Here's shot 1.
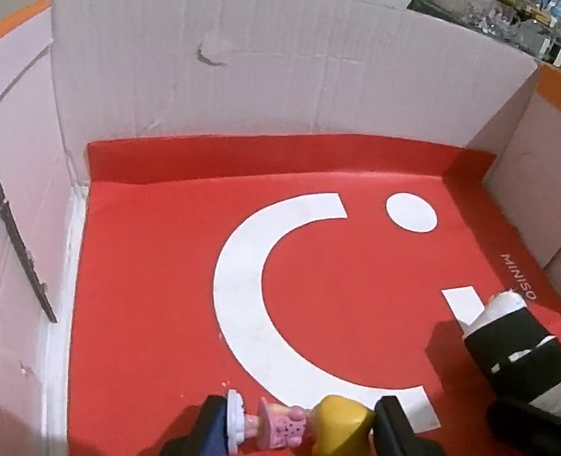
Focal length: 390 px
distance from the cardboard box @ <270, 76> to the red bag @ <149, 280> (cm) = 10.8
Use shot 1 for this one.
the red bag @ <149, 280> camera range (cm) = 15.7
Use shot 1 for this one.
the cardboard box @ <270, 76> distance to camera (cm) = 17.8
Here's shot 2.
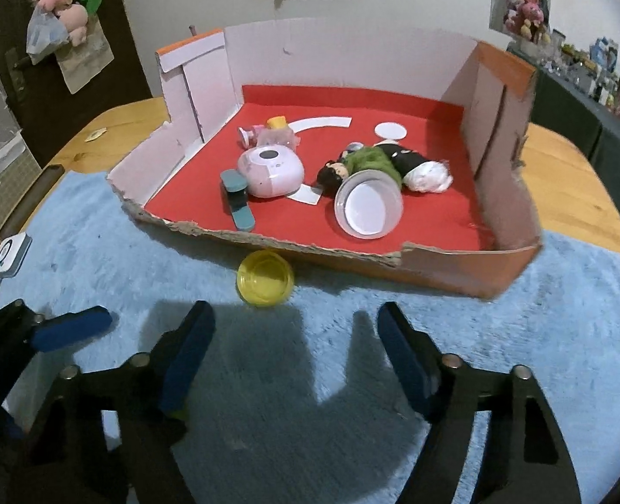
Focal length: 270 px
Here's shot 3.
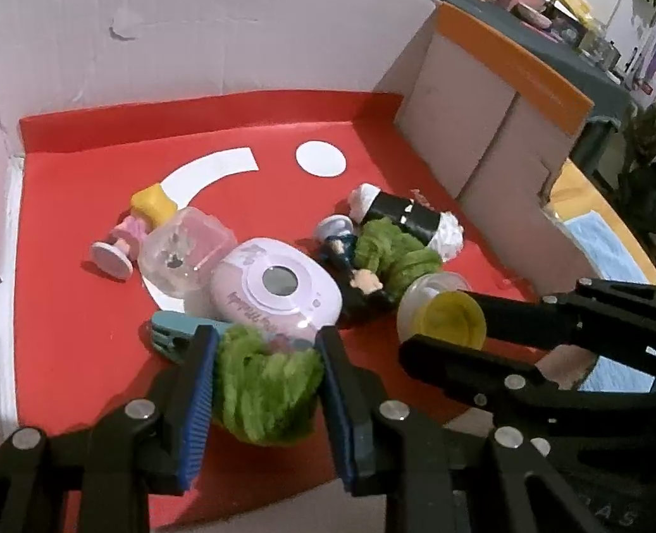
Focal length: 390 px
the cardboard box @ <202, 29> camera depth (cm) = 16.6
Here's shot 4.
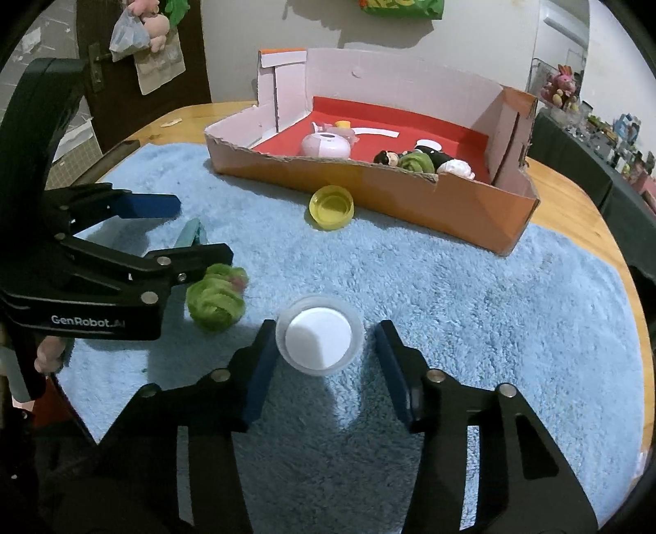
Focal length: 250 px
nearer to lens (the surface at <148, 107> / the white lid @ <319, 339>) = white lid @ <319, 339>
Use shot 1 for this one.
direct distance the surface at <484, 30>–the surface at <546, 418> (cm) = 106.3
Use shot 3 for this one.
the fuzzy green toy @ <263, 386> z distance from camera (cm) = 9.7
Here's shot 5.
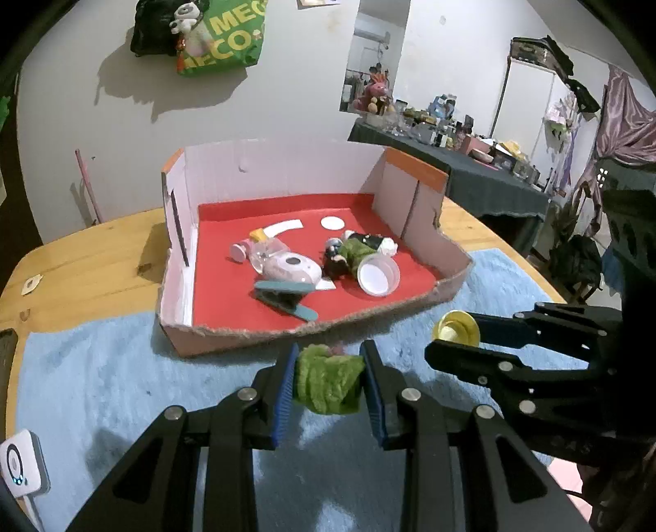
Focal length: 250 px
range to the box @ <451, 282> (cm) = 19.8
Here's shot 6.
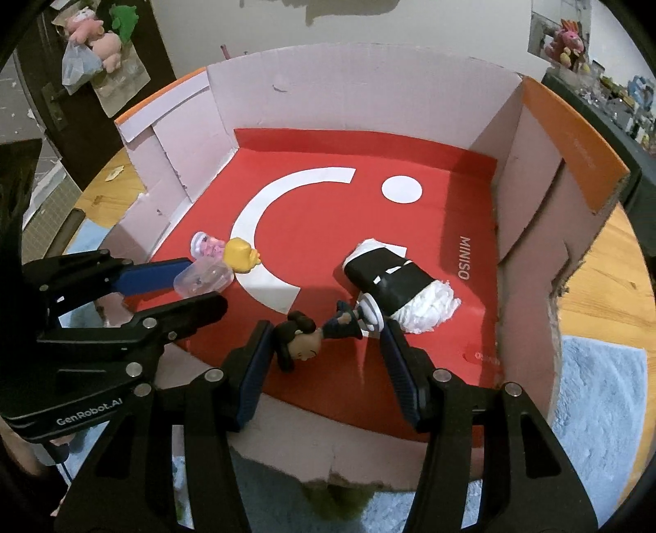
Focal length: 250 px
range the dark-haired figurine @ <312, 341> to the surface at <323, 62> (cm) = 19.4
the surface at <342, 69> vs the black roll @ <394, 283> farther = surface at <342, 69>
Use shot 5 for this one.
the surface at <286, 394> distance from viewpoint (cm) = 8.4
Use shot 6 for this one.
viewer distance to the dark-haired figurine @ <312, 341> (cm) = 10.7
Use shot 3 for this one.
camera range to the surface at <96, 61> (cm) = 14.8
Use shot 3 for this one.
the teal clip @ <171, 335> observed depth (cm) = 13.0
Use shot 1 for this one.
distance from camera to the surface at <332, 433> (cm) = 9.7
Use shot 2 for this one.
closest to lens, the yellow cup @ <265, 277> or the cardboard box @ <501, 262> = cardboard box
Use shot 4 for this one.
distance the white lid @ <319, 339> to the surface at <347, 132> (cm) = 21.8
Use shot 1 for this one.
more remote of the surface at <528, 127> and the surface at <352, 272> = surface at <528, 127>
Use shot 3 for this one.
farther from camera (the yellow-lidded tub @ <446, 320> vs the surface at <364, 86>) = surface at <364, 86>
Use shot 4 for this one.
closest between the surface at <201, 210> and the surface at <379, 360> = surface at <379, 360>
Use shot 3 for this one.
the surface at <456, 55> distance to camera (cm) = 21.2
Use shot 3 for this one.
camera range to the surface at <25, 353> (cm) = 11.4
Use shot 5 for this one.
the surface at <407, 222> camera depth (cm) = 30.7
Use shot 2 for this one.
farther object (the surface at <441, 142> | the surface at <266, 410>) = surface at <441, 142>
